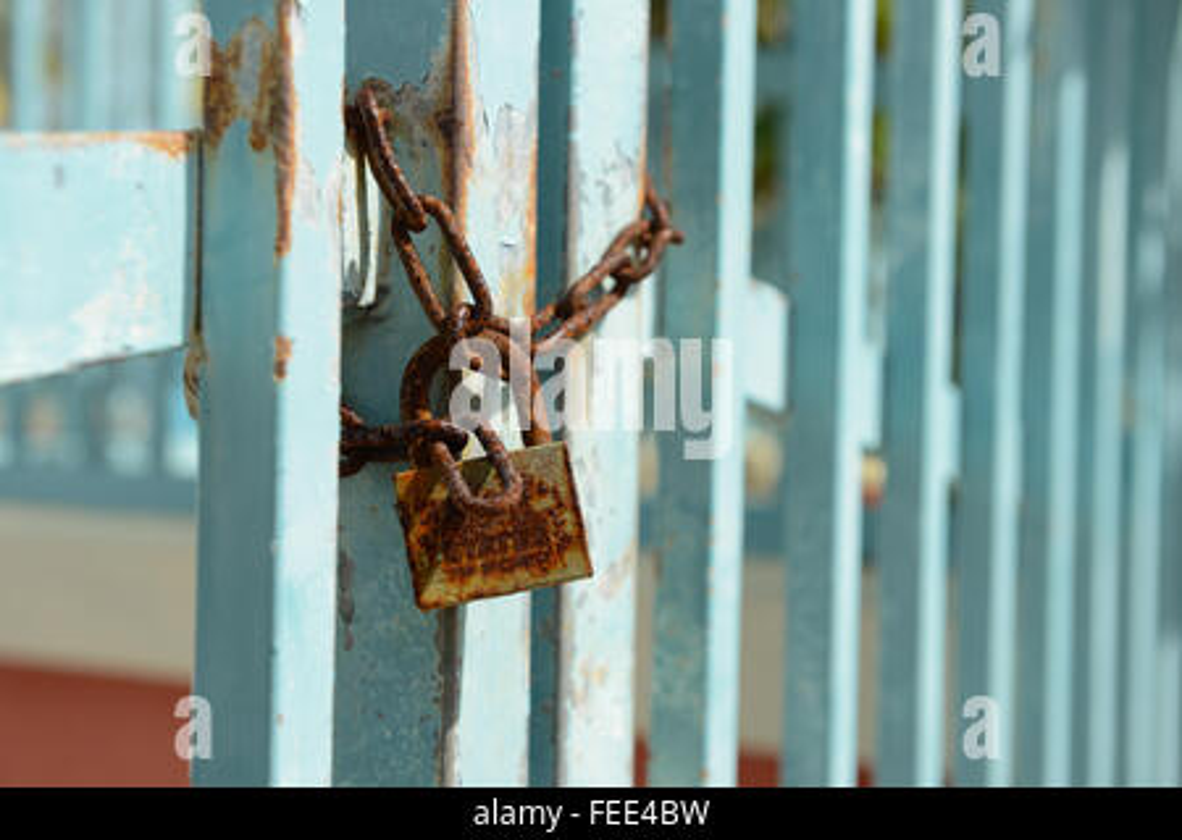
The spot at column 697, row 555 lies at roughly 794 mm from the camera.
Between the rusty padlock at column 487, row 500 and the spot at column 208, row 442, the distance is 81 mm.
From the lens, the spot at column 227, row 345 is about 548 mm away.
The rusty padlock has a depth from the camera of 587 mm.
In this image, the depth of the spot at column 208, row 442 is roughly 555 mm.
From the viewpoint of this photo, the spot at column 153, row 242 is 533 mm away.
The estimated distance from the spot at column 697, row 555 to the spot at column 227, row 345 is 290 mm.
